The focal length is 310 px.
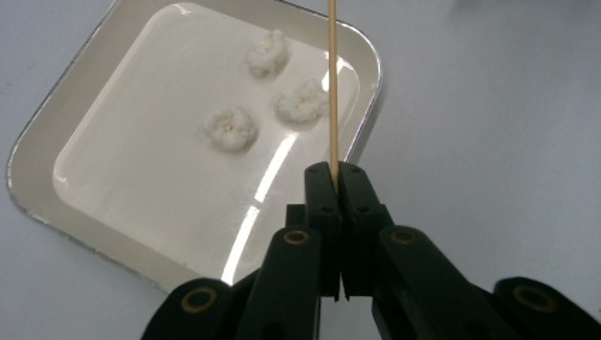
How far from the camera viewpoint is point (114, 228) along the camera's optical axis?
6.07 inches

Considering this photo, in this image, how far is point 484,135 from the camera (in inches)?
6.21

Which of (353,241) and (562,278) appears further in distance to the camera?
(562,278)

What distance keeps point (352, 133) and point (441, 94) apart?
0.181ft

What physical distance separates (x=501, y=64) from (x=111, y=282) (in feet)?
0.76

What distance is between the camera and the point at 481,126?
0.16 metres

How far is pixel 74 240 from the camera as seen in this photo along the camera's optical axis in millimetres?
136

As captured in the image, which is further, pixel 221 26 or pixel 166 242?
pixel 221 26

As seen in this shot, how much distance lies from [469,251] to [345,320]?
0.220 feet

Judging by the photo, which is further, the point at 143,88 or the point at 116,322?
the point at 143,88

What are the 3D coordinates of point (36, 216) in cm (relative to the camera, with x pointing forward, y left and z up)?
(14.1, 12.2, -2.1)

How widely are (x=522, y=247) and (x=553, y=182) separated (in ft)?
0.12

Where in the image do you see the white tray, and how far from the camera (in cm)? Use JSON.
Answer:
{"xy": [44, 142], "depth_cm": 15.7}

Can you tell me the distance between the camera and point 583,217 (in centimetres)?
14.5

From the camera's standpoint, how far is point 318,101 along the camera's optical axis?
15.5cm

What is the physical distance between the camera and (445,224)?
0.486 feet

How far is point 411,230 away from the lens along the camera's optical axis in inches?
2.85

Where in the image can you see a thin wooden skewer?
(333,85)

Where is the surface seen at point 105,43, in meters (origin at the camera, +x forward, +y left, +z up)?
(0.168, 0.107, 0.070)
